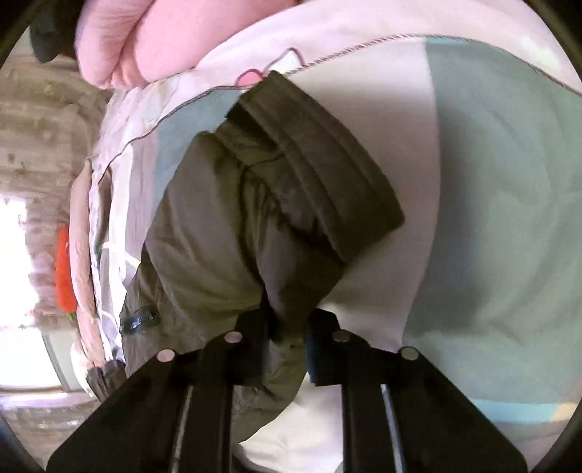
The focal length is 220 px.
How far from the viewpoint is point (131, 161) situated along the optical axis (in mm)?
253

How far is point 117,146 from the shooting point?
13.33 inches

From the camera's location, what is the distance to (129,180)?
0.252 meters

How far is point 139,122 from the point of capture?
252 mm

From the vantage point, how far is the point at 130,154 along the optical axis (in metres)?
0.262

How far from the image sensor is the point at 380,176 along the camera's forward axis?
0.084 meters

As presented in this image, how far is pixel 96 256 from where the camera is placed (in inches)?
17.40
